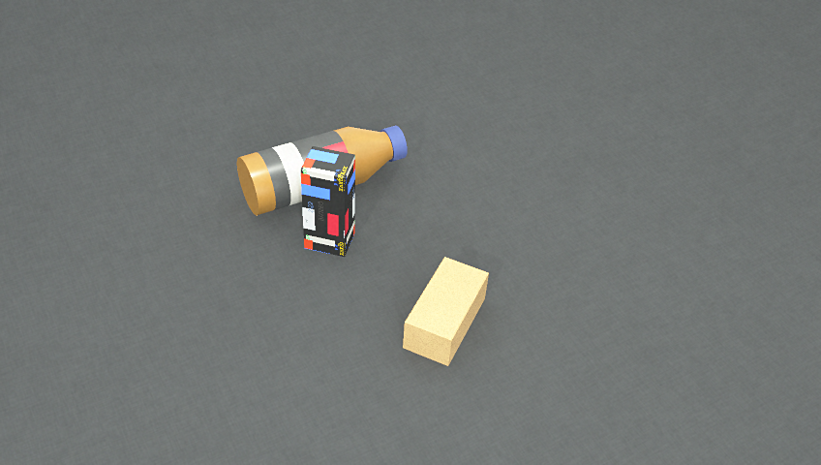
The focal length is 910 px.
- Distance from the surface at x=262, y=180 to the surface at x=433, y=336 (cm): 20 cm
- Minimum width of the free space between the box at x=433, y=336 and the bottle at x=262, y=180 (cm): 12 cm
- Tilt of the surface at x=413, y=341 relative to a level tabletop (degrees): 90 degrees
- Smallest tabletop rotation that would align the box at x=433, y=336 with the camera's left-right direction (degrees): 65 degrees
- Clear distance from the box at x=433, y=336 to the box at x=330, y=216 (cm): 8 cm
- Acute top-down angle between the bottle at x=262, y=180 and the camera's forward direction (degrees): 60 degrees
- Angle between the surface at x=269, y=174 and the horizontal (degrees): 38 degrees
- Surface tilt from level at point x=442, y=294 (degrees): 0 degrees
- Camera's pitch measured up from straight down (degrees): 45 degrees
